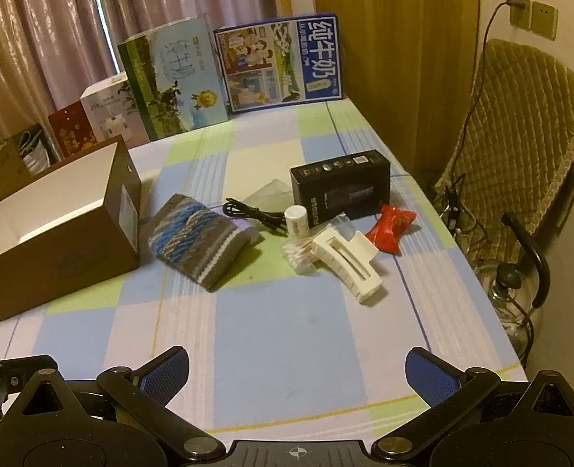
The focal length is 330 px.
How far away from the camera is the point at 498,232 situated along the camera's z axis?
0.78m

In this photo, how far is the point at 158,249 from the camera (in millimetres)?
418

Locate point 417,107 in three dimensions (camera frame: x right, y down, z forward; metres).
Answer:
(0.396, -0.396, 0.914)

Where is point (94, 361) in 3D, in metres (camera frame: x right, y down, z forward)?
(-0.242, 0.152, 0.339)

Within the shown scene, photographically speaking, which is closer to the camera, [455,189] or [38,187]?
[38,187]

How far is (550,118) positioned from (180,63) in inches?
32.63

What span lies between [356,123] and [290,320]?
1.591 ft

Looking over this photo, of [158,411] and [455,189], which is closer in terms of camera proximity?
[158,411]

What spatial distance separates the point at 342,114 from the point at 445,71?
431 mm

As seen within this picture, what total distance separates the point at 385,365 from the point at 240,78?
706 millimetres

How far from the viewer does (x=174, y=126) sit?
0.76m

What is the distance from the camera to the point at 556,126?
20.06 inches

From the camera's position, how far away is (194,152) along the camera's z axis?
0.69 metres

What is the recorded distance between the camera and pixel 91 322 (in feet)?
1.27

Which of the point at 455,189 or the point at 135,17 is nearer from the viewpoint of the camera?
the point at 455,189

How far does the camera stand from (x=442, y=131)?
974mm

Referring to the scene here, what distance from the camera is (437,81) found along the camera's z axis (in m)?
0.86

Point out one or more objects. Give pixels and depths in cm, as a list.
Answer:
- cotton swabs (298, 252): 41.2 cm
